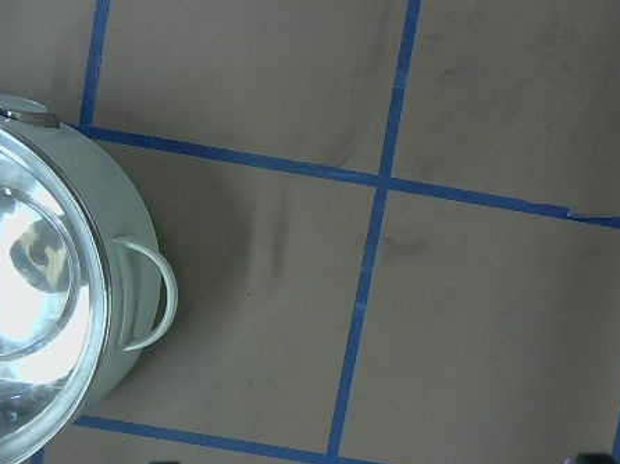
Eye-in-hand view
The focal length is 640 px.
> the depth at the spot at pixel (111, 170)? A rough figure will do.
~47 centimeters
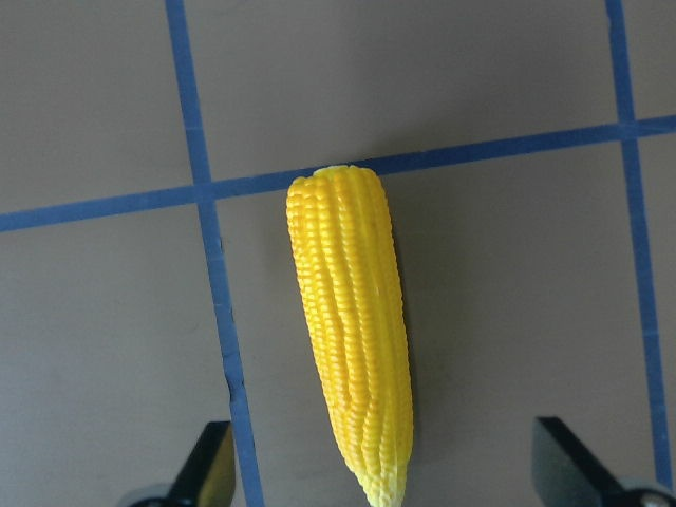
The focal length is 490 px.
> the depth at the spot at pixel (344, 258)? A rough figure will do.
~23 centimeters
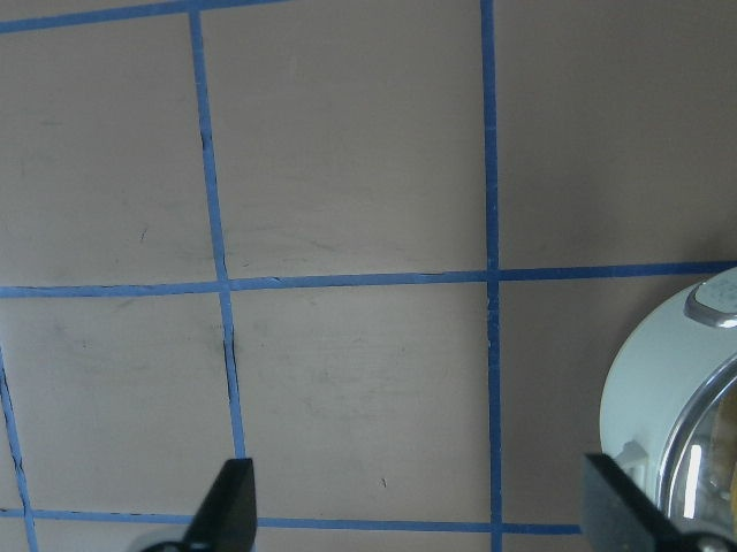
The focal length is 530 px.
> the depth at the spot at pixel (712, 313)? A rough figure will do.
~35 centimeters
